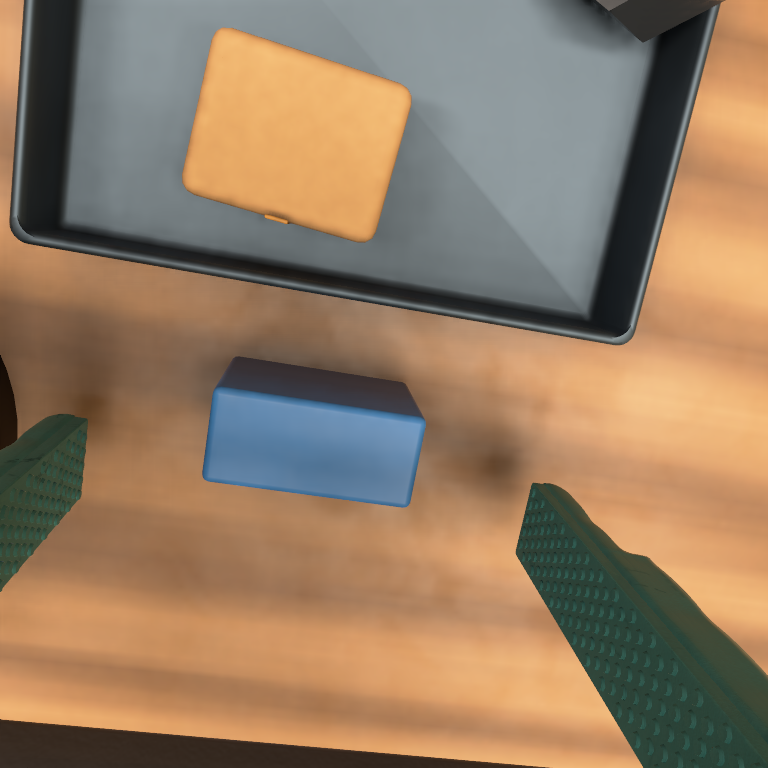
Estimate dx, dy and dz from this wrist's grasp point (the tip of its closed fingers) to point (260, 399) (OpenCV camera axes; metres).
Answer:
(-0.011, -0.027, -0.027)

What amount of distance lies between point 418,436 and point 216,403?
0.053 metres

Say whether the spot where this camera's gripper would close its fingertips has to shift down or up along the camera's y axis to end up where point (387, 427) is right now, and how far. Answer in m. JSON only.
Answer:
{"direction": "up", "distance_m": 0.019}

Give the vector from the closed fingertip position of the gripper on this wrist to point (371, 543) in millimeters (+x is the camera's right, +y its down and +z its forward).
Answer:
(17, 23, 33)

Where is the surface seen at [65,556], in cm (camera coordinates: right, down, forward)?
(-10.4, 5.7, 22.9)

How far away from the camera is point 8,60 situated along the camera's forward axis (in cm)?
19.4

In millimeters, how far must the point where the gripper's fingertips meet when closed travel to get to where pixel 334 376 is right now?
35

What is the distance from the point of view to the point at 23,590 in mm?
230

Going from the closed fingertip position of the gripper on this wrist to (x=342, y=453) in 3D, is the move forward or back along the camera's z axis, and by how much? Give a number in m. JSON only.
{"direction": "back", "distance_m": 0.022}

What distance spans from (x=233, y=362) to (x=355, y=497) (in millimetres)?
56

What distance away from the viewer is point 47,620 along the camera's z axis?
0.765ft

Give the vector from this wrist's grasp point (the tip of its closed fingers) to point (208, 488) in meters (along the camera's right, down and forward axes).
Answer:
(-0.037, 0.003, 0.023)

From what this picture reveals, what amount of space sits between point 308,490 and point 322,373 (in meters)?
0.043

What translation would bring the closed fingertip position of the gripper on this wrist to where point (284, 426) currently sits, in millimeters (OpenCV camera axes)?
(-5, -20, -25)

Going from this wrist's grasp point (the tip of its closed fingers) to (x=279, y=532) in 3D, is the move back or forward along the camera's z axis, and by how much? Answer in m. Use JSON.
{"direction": "forward", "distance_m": 0.029}

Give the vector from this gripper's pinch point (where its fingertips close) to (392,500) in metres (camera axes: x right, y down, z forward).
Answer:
(0.023, 0.000, -0.018)

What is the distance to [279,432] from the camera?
180 millimetres

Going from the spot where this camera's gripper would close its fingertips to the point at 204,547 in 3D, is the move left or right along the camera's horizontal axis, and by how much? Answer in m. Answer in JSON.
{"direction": "left", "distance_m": 0.039}

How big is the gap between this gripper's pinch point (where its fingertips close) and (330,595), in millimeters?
55

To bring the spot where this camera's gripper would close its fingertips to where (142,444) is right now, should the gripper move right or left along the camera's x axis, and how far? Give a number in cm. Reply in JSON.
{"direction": "left", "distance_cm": 5.6}
